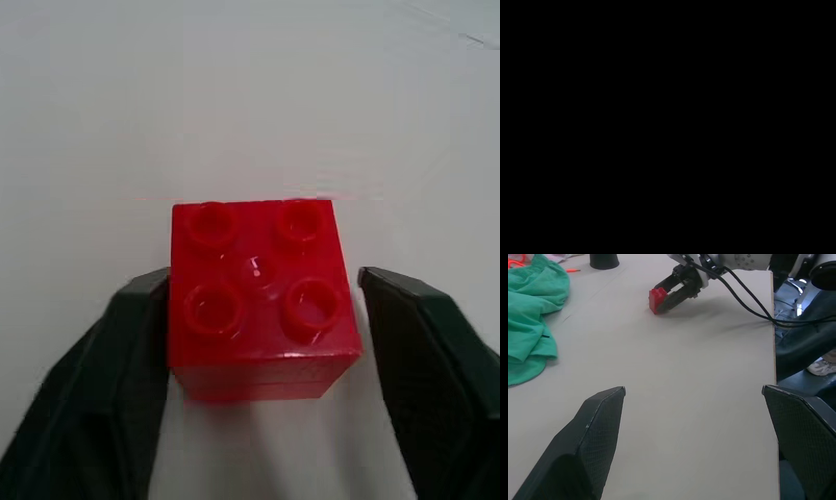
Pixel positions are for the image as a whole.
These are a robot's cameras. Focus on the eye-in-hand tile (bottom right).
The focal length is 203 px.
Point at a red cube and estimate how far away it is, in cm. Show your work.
Location: (657, 299)
Endpoints: (650, 309), (661, 287)
Apparent size = √((661 − 650)² + (309 − 287)²) = 25 px
True size ≈ 4.7 cm
Depth = focal length × true size / apparent size = 203 × 4.7 / 25 = 38.2 cm
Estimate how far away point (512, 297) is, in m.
0.34
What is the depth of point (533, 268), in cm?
41.7
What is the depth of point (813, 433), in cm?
6.6
